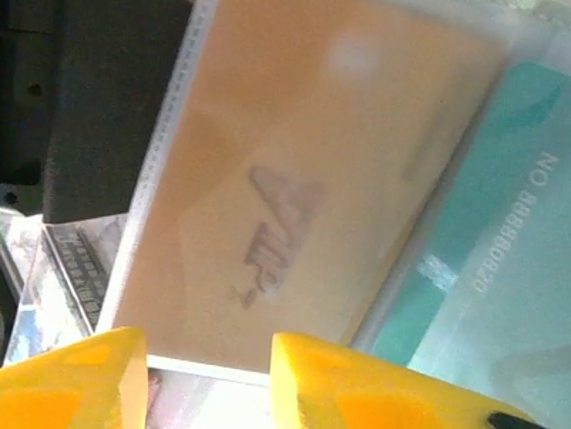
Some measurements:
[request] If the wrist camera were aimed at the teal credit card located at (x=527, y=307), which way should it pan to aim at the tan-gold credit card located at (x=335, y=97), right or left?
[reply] Left.
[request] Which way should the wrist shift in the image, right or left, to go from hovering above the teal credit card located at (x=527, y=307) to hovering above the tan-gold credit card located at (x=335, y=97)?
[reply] Left.
